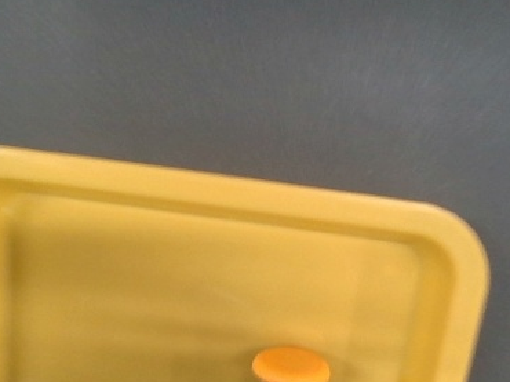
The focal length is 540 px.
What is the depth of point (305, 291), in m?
0.28
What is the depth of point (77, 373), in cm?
29.8
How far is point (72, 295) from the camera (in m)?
0.29
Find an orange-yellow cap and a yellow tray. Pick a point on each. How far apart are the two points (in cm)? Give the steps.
Orange-yellow cap: at (291, 370), depth ≈ 26.5 cm
Yellow tray: at (106, 295), depth ≈ 28.6 cm
Difference in the image plane ≈ 10.4 cm
Depth difference = 28.6 - 26.5 = 2.1 cm
Total distance = sqrt(difference in the image plane^2 + depth difference^2) = sqrt(10.4^2 + 2.1^2) = 10.6 cm
